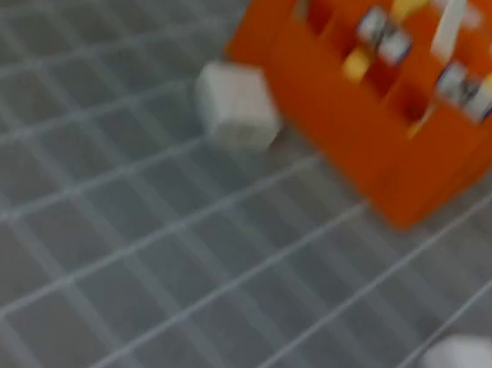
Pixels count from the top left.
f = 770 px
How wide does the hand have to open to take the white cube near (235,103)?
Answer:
0.050m
